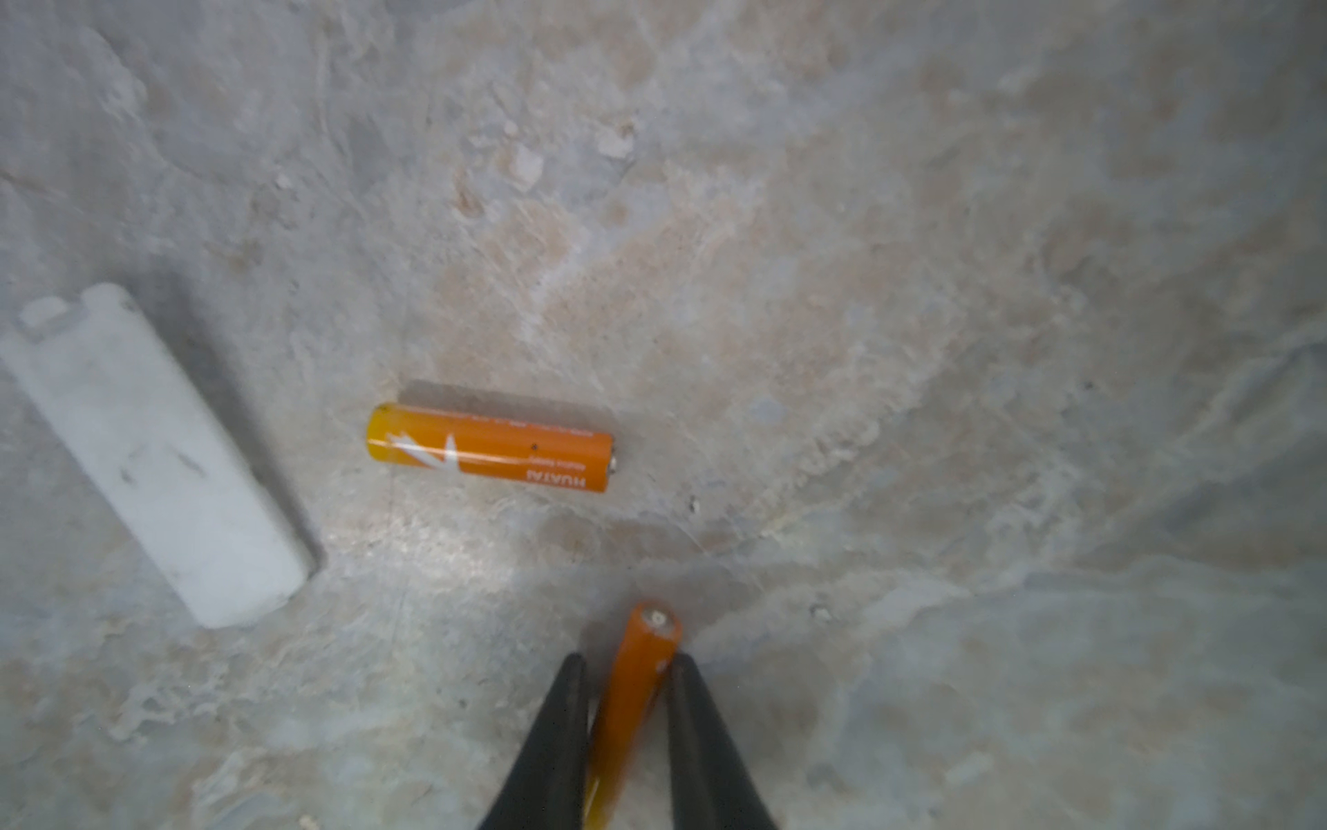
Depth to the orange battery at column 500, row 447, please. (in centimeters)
The camera is 8.0 centimeters from the orange battery at column 500, row 447.

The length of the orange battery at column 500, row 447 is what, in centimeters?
Around 4.2 centimeters, longest side.

